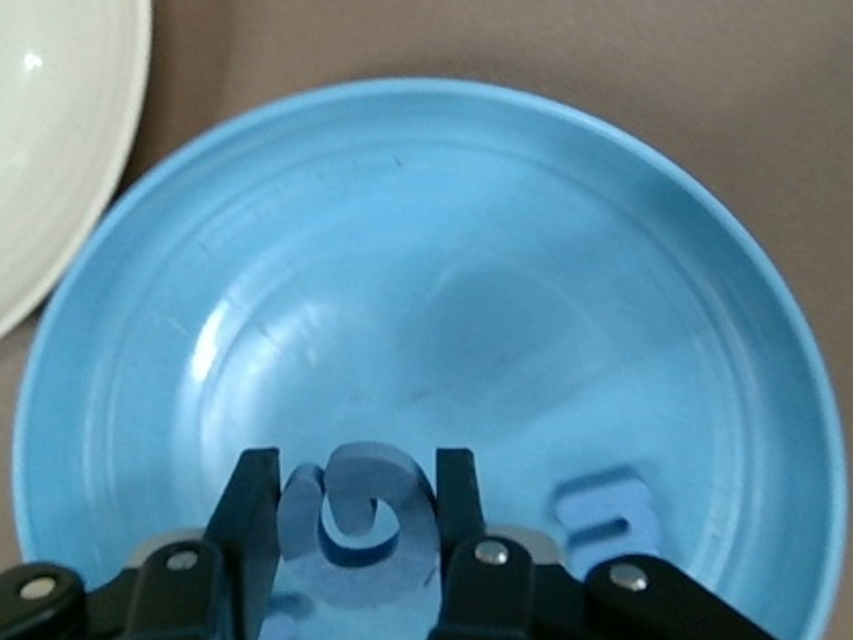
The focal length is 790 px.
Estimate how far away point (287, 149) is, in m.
0.19
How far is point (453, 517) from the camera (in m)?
0.13
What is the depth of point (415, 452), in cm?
21.0
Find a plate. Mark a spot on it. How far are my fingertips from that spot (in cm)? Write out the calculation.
Where the fingertips would meet: at (354, 490), depth ≈ 16.4 cm
Plate: at (417, 267), depth ≈ 20.5 cm
Forward = object depth - fingertip depth = 20.5 - 16.4 = 4.1 cm
Right of the fingertips ≈ 1.4 cm
Down from the fingertips ≈ -4.3 cm
Total distance = sqrt(forward^2 + right^2 + down^2) = sqrt(4.1^2 + 1.4^2 + (-4.3)^2) = 6.1 cm
